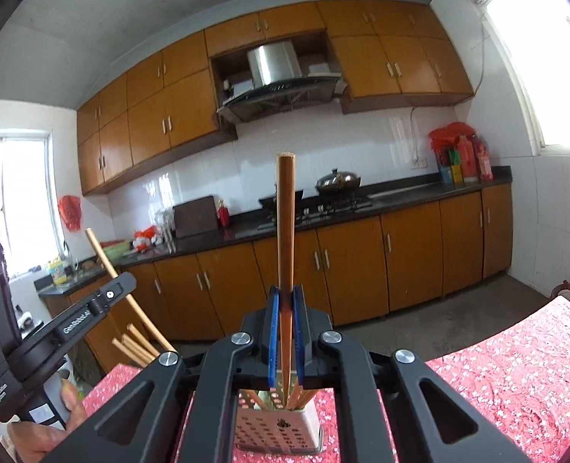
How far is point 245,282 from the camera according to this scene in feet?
4.65

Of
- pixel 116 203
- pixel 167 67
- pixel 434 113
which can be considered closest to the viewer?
pixel 167 67

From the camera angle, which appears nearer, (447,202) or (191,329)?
(447,202)

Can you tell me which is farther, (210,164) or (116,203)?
(116,203)

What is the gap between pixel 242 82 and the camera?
1703mm

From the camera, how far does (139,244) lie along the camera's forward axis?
1864 millimetres

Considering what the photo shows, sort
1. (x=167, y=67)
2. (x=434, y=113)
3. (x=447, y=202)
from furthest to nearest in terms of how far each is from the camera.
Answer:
(x=434, y=113), (x=167, y=67), (x=447, y=202)

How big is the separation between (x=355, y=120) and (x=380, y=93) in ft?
1.33

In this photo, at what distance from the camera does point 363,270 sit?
134.2 cm

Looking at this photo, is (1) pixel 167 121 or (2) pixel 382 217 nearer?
(2) pixel 382 217

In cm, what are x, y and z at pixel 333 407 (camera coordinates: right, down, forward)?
(8.0, 29.1, 30.3)

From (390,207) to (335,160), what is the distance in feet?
2.30

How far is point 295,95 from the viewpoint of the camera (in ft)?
4.71

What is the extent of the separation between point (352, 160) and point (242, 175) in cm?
89.7

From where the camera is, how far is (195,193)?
194.1 cm

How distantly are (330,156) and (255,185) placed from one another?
0.64m

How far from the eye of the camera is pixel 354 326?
1459 millimetres

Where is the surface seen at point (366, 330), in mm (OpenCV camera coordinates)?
(531, 645, 1373)

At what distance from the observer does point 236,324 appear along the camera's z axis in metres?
1.49

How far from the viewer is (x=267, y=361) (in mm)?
70

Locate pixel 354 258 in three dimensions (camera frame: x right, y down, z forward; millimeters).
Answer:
(408, 158, 1332)

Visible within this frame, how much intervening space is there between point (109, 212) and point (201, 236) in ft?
4.41

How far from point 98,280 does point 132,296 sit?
348 mm
